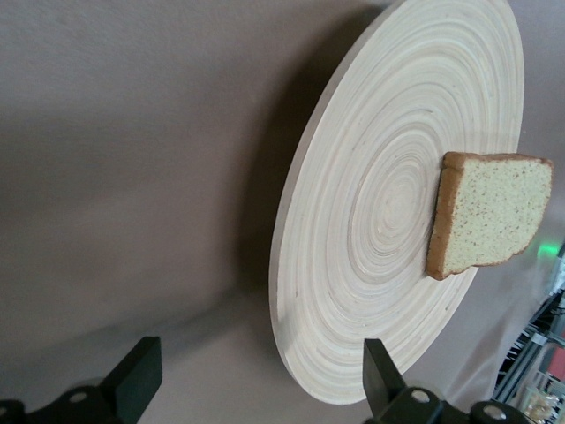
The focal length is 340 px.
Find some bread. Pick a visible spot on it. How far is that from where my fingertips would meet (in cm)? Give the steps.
Where the fingertips would meet: pixel (263, 345), depth ≈ 16.4 cm
Bread: pixel (493, 196), depth ≈ 30.3 cm
Ahead = object depth - fingertip depth = 30.3 - 16.4 = 13.9 cm
Right of the fingertips ≈ 19.6 cm
Down from the fingertips ≈ -7.9 cm
Total distance = √(ahead² + right² + down²) = √(13.9² + 19.6² + (-7.9)²) = 25.3 cm
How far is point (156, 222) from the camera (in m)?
0.15
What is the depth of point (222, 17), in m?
0.14
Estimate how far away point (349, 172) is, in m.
0.20
